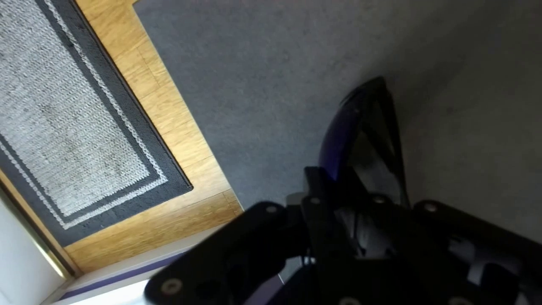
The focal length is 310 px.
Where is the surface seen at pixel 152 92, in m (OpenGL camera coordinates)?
(-0.408, 0.210, -1.048)

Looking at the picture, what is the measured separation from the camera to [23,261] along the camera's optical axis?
1.309 metres

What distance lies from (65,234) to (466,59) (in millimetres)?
1641

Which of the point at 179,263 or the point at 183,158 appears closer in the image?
the point at 179,263

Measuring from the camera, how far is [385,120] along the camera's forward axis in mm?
168

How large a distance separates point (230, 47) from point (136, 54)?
0.979m

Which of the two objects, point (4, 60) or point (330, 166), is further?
point (4, 60)

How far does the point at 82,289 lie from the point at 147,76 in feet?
3.037

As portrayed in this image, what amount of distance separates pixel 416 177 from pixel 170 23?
0.536ft

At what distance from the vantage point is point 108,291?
3.666ft

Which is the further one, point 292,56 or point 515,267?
point 292,56

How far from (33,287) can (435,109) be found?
1686 millimetres

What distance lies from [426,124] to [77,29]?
3.915 feet

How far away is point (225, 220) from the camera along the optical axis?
117.8 centimetres

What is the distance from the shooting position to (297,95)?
0.570ft

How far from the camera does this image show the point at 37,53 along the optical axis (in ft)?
3.559

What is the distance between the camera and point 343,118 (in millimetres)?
151

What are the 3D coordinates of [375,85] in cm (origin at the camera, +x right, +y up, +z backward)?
(5.2, 3.5, -15.9)

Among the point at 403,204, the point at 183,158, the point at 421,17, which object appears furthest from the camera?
the point at 183,158

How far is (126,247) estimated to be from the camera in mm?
1328

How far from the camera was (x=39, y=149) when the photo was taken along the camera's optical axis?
1233 millimetres

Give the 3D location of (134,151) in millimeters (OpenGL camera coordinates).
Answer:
(-515, 11, -1145)

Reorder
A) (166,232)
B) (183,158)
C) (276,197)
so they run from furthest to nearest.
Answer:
(166,232)
(183,158)
(276,197)
